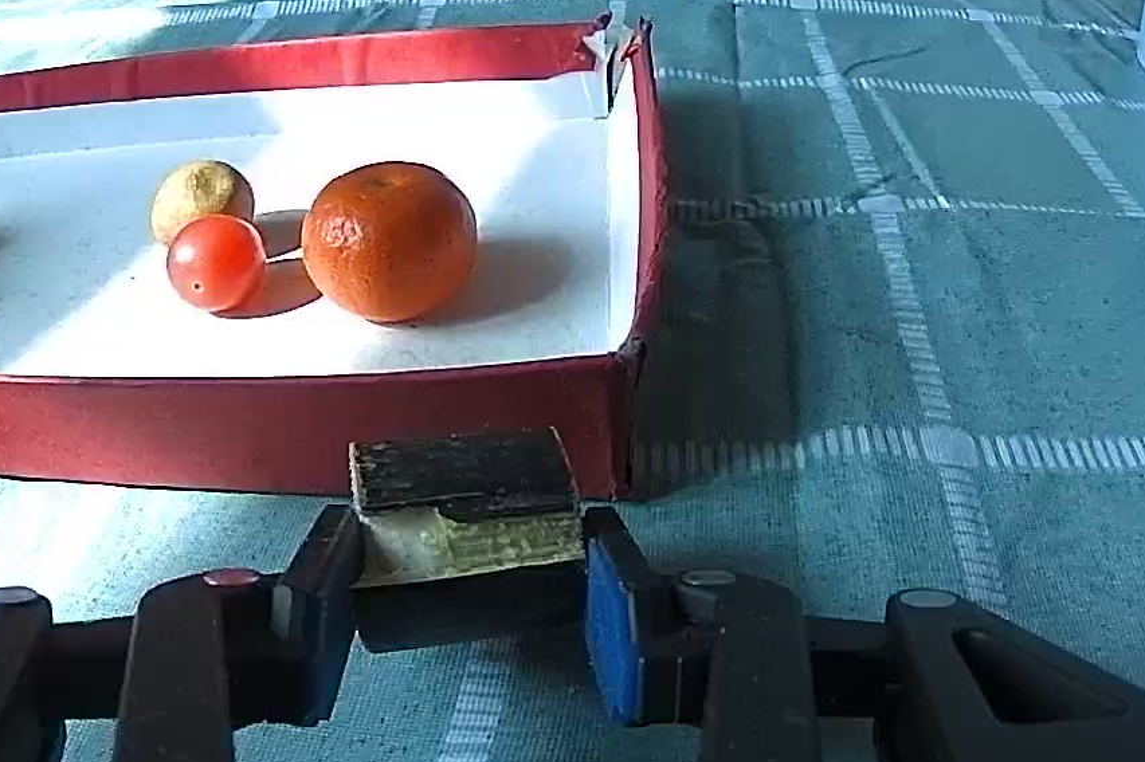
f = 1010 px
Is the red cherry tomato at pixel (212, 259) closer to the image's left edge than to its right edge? yes
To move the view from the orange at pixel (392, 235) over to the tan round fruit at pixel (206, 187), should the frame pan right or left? left
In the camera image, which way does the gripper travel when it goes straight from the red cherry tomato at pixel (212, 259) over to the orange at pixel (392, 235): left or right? right
